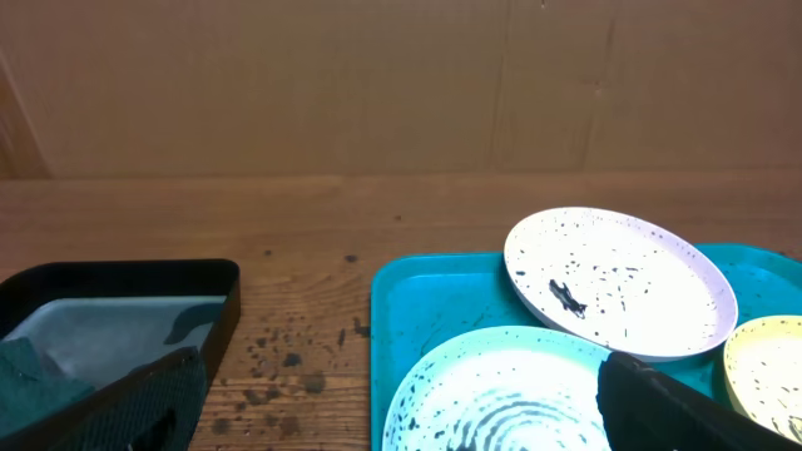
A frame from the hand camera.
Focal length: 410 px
Whether the white plate at (656, 293) is to the gripper's right. Yes or no? Yes.
How far is the tray at (444, 293) from the end of the gripper fingers, in cm? 28cm.
What's the z-distance of the white plate at (656, 293) from the camera, in cm? 35cm.
